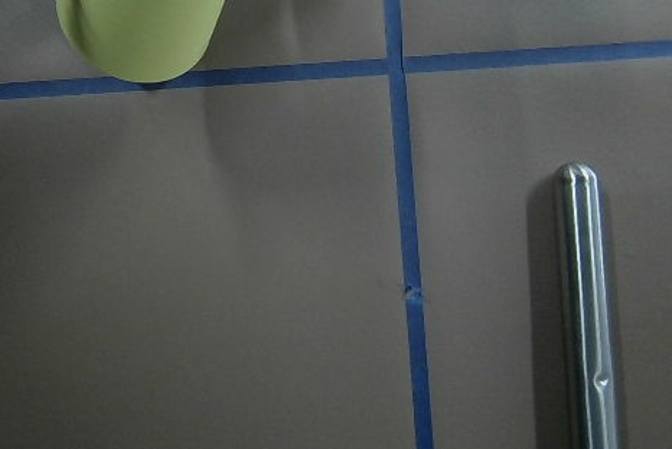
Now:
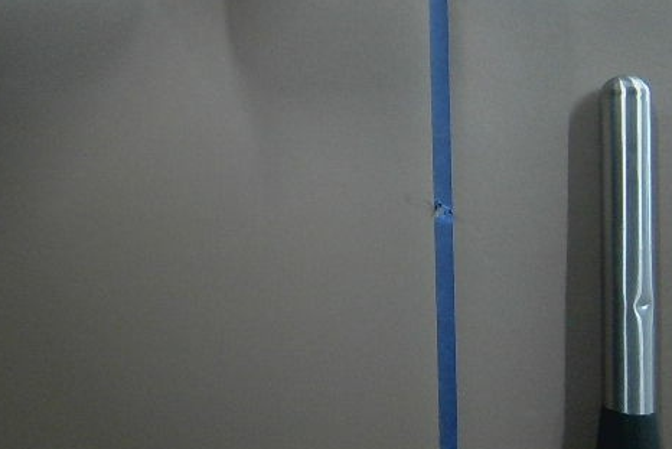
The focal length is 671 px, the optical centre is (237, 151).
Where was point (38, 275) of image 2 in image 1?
[38, 365]
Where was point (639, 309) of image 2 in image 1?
[599, 384]
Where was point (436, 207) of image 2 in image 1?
[406, 289]
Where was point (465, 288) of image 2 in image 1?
[436, 365]
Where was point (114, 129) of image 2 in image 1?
[105, 227]
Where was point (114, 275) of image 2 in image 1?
[109, 363]
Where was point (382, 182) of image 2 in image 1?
[355, 268]
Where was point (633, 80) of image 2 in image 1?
[582, 168]
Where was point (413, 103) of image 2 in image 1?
[380, 193]
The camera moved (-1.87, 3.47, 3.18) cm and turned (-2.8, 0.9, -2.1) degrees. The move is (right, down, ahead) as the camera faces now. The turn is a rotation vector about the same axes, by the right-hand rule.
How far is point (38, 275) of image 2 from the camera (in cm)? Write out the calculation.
Match in image 1: (38, 365)
Lens distortion: small
With the camera's turn undone = (38, 365) rotated by (2.8, -0.9, 2.1) degrees = (22, 323)
Shift in y = 323 - 275 = 48 px
Pixels from centre = 323 - 151 = 172 px
Depth = (focal length · move down - pixels from centre · move ahead) / shift = (671 · 3.47 - 172 · 3.18) / 48 = (2328.37 - 546.96) / 48 = 1781.41 / 48 = 37.1 cm
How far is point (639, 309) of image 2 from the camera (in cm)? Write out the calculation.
Match in image 1: (599, 384)
Lens distortion: small
With the camera's turn undone = (599, 384) rotated by (2.8, -0.9, 2.1) degrees = (572, 359)
Shift in x = 572 - 639 = -67 px
Pixels from centre = 572 - 237 = 335 px
Depth = (focal length · move right - pixels from centre · move ahead) / shift = (671 · (-1.87) - 335 · 3.18) / (-67) = (-1254.77 - 1065.3) / (-67) = -2320.07 / (-67) = 34.6 cm
